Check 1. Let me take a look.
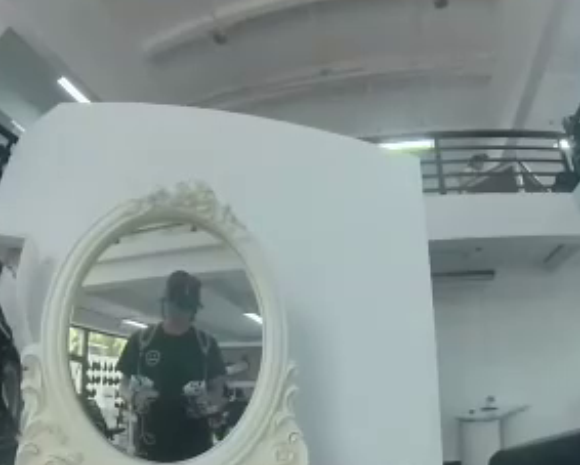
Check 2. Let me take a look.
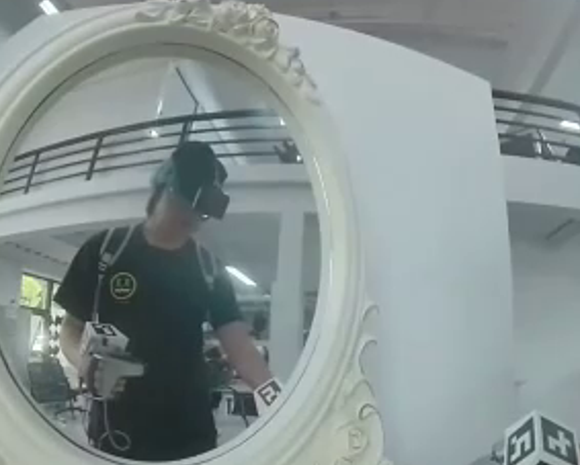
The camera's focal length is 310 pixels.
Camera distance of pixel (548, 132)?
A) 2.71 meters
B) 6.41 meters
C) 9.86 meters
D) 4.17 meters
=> A
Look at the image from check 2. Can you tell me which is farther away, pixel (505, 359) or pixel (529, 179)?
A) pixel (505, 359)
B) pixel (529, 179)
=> B
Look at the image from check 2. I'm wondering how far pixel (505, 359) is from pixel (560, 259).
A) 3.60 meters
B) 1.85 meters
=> A
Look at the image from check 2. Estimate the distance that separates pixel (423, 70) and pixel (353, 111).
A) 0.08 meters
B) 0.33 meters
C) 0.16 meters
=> B
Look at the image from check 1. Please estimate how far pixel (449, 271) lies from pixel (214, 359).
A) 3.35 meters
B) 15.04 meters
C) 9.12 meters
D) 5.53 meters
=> A
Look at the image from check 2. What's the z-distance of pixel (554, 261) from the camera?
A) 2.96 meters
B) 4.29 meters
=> A
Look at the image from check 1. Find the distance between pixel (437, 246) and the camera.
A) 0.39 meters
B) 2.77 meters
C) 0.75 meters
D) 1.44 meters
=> B
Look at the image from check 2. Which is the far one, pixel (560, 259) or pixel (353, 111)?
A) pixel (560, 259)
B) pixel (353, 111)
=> A
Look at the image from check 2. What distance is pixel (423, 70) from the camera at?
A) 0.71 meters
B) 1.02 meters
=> B
